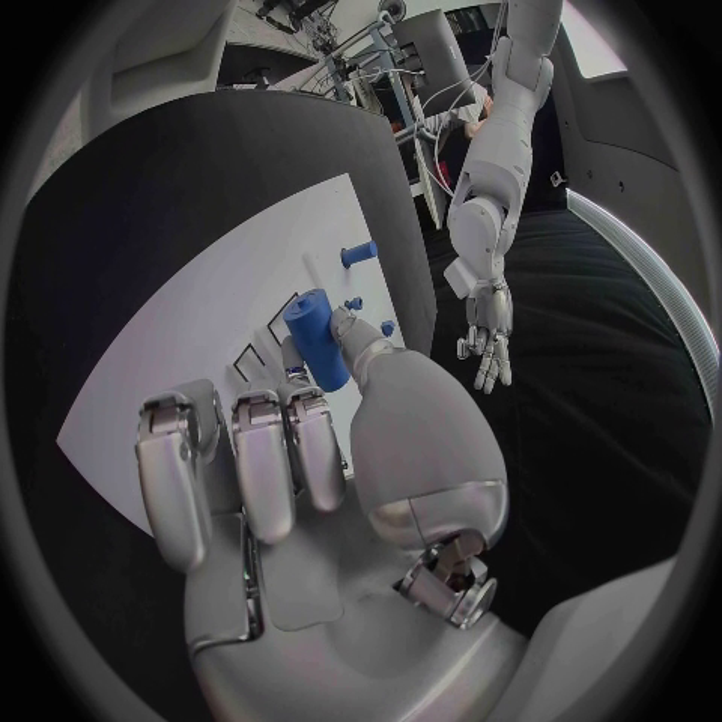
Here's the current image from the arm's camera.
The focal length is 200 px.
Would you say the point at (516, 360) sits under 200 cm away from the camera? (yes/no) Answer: yes
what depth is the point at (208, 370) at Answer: approx. 12.2 cm
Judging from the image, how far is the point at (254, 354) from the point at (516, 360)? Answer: approx. 112.3 cm
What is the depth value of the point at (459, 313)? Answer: approx. 128.3 cm
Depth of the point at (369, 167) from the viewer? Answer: approx. 33.4 cm
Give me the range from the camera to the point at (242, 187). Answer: approx. 14.1 cm
